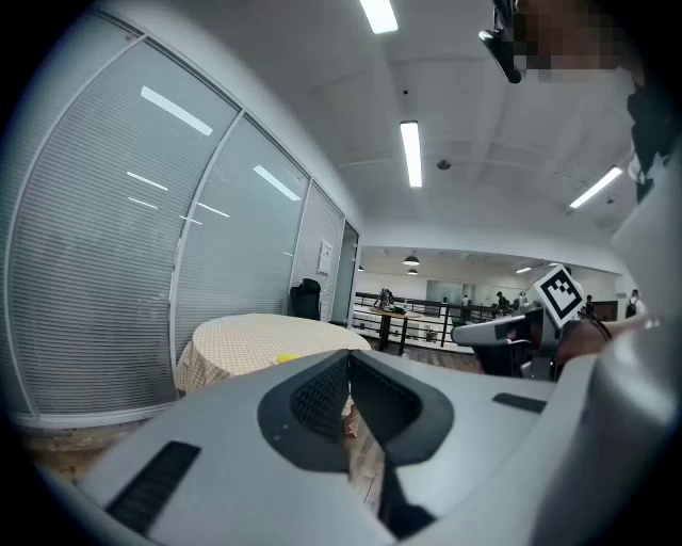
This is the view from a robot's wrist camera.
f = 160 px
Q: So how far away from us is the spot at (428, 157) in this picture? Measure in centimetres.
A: 205.4
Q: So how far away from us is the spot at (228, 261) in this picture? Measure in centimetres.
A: 107.8
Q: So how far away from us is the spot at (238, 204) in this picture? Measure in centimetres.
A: 108.4
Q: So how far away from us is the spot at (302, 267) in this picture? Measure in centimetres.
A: 188.7
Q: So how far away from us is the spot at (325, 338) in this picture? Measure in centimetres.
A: 93.1
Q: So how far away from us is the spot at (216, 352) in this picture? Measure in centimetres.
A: 49.6
